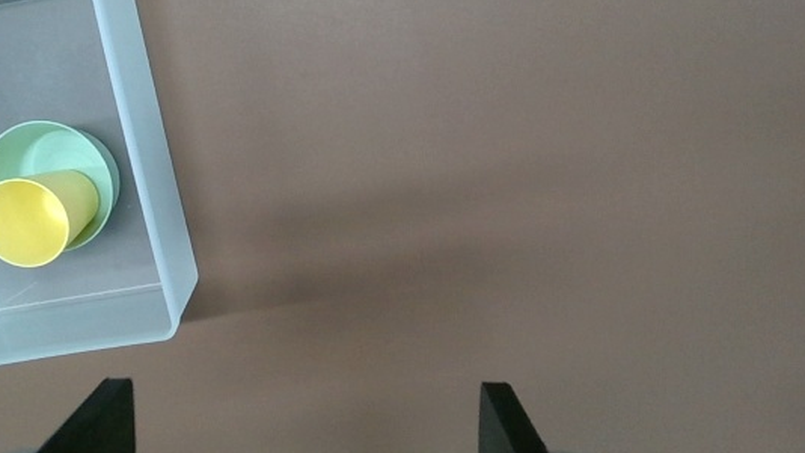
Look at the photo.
fingertips to the bin @ (145, 154) = 0.36 meters
estimated depth of the cup @ (33, 216) = 0.50 meters
the cup @ (33, 216) lateral position vs fingertips = left 0.26 meters
